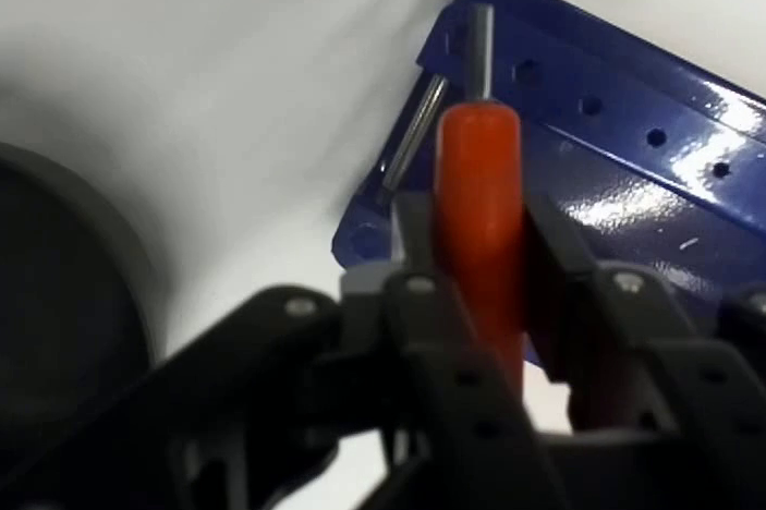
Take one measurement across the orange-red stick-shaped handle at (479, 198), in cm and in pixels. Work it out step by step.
Real size ~ 1.7 cm
Endpoints: (434, 200), (522, 197)
Apparent size = sqrt((522 - 434)**2 + (200 - 197)**2) = 88 px
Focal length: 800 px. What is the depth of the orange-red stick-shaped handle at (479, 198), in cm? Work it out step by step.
Depth = focal length * real size / apparent size = 800 * 1.7 / 88 = 15.5 cm
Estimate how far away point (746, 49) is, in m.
0.320
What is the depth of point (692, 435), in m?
0.088
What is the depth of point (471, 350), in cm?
10.3
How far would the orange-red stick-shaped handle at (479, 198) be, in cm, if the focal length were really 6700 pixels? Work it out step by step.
Depth = focal length * real size / apparent size = 6700 * 1.7 / 88 = 129.4 cm
